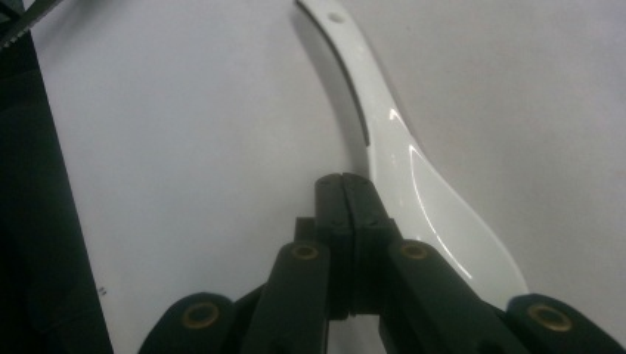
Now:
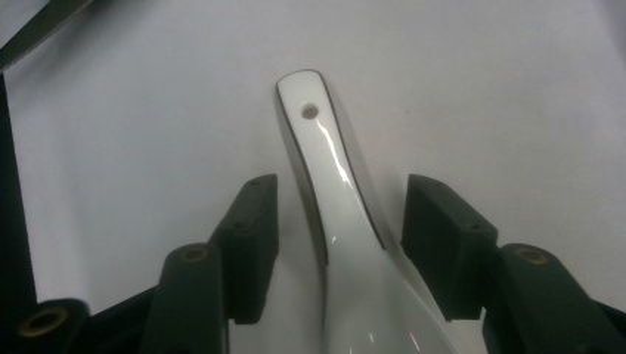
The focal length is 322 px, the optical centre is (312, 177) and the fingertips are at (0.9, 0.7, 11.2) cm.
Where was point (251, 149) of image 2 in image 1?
[271, 76]
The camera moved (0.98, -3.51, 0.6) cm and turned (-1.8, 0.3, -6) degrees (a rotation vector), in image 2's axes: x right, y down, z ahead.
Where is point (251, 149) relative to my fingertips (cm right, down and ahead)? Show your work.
Match in image 1: (271, 76)
Lens distortion: small
Corrected for the turn = (271, 76) rotated by (1.8, -0.3, 6) degrees = (280, 61)
Shift in y = 61 − 149 = -88 px
Pixels from centre = 61 − 177 = -116 px
Depth = (focal length × move down − pixels from centre × move ahead) ÷ shift = (322 × (-3.51) − (-116) × 0.6) ÷ (-88) = (-1130.22 − (-69.6)) ÷ (-88) = -1060.62 ÷ (-88) = 12.1 cm
Right of the camera = (x − centre x) × depth ÷ focal length = (251 − 312) × 12.1 ÷ 322 = -2.3 cm
Down from the camera = (y − centre y) × depth ÷ focal length = (149 − 177) × 12.1 ÷ 322 = -1.1 cm
From the fingertips = (right, down, depth) − fingertips = (-2.3, -1.1, 12.1) − (0.9, 0.7, 11.2) = (-3.2, -1.8, 0.9) cm
Between the fingers? maybe
